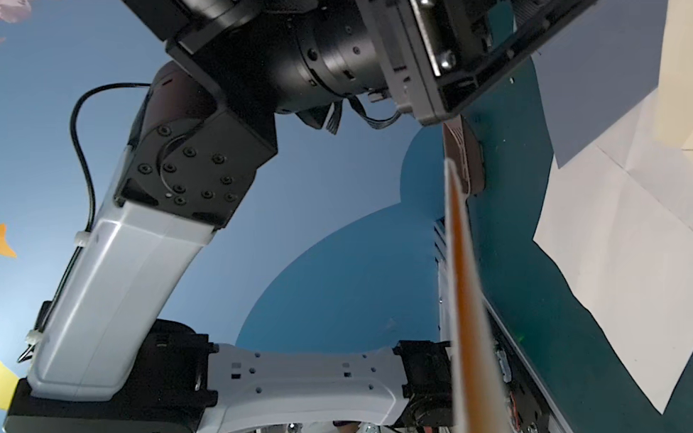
Tell me the distance from the camera to the spot at (164, 27). (in centimetres)
24.6 cm.
Is the spot at (294, 46) at less than 20 cm from the camera?
No.
Can you tell how far the spot at (427, 223) is from the camera? (in centimetres)
83.6 cm.
how far behind the spot at (18, 426), depth-wise, is the spot at (25, 245)? (in centimetres)
39.1 cm.
